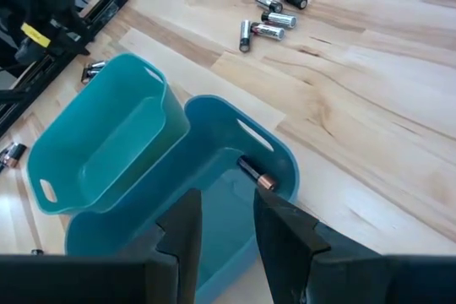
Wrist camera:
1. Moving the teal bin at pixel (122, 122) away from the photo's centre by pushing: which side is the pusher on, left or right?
right
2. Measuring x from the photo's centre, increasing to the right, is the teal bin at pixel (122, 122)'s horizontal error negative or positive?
negative
